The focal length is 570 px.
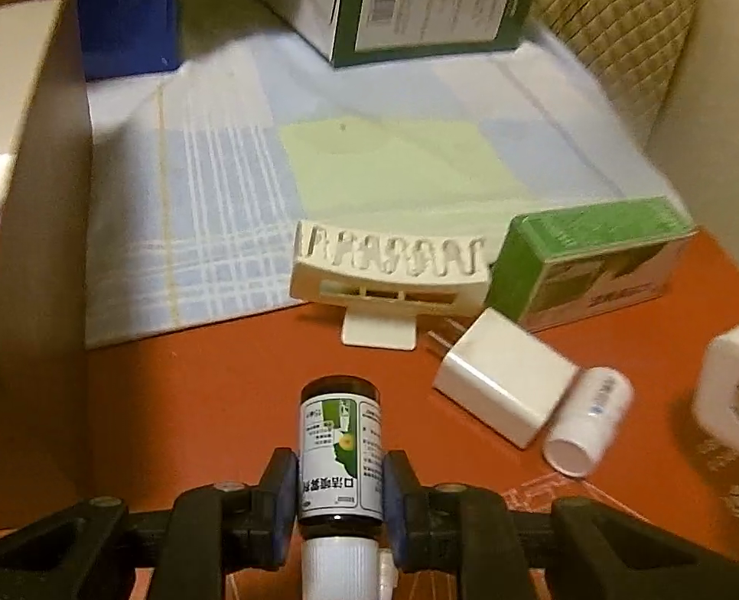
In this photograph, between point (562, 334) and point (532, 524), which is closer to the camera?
point (532, 524)

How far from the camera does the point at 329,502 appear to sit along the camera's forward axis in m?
0.128

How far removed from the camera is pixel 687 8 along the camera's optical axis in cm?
68.9

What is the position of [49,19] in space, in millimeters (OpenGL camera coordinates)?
(-173, 157, -251)

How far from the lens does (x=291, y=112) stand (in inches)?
14.76

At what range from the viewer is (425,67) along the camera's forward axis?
453 millimetres

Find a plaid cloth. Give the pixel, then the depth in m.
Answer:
[380,159], 0.354 m

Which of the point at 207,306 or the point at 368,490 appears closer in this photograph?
the point at 368,490

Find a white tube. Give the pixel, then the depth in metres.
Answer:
[587, 423], 0.225 metres

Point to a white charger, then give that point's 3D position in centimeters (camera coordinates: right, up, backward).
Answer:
(499, 377), at (5.5, -3.2, -23.4)

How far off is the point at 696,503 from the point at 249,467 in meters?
0.212

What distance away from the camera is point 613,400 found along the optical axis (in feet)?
0.766

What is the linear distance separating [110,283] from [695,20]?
0.951m

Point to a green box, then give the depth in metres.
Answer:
(587, 262), 0.256 metres

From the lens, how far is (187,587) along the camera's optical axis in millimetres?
67

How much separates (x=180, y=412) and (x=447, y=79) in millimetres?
346

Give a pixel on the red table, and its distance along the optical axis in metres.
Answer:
[204, 403], 0.232 metres

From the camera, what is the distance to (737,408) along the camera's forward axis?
205 millimetres

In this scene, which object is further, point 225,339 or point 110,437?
point 225,339

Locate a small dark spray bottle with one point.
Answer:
(340,442)

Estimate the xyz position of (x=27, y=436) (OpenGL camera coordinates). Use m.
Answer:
(-0.092, -0.036, -0.131)

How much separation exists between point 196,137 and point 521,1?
0.326 meters

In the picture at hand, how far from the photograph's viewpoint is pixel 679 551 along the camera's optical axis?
2.78 inches
